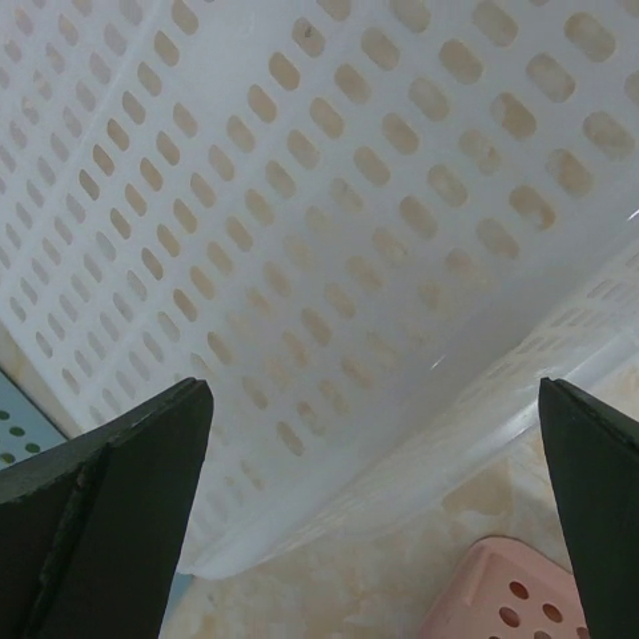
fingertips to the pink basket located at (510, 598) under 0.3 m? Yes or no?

Yes.

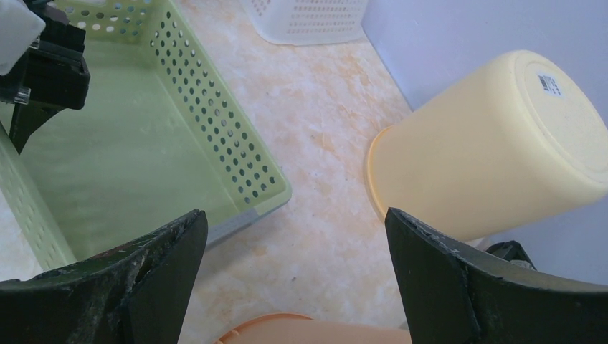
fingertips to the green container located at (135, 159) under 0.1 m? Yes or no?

No.

